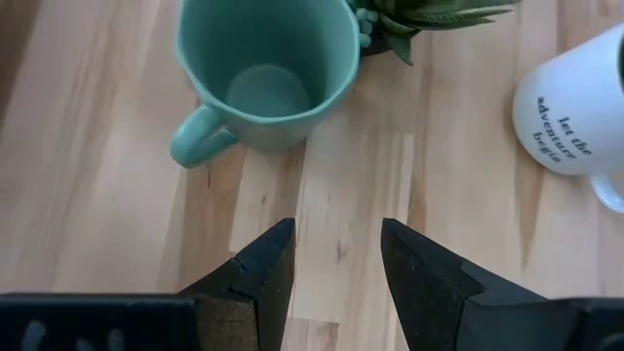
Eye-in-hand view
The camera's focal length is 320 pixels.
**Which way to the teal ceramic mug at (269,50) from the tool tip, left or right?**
Left.

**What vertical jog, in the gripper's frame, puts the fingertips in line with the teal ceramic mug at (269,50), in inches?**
Up: 2.6 in.

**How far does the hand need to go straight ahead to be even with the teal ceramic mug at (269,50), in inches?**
5.9 in.

